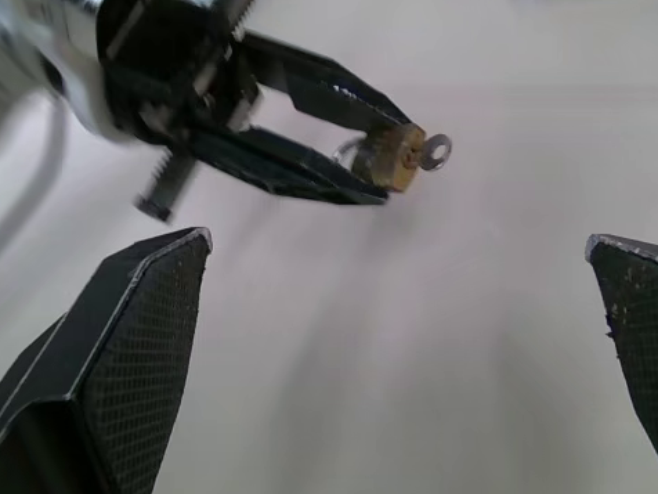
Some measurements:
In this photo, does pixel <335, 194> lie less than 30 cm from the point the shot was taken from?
yes

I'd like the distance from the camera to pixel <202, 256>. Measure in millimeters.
100 mm

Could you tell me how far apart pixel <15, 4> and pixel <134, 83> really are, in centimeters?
3.9 cm

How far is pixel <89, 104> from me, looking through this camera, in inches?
7.4 in

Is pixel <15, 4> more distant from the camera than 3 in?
yes

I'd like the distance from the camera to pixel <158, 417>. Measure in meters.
0.076 m

